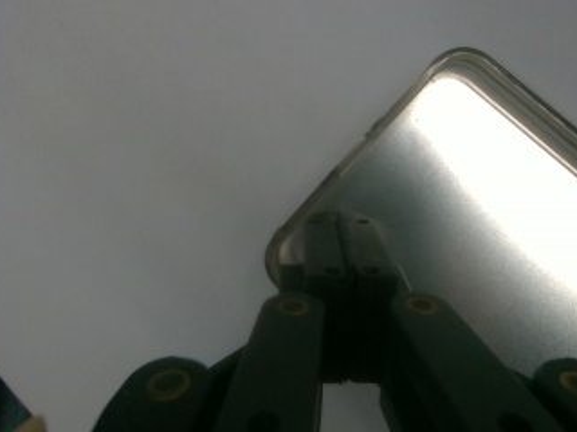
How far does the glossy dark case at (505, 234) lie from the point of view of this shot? 0.105 m
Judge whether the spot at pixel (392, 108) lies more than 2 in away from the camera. Yes
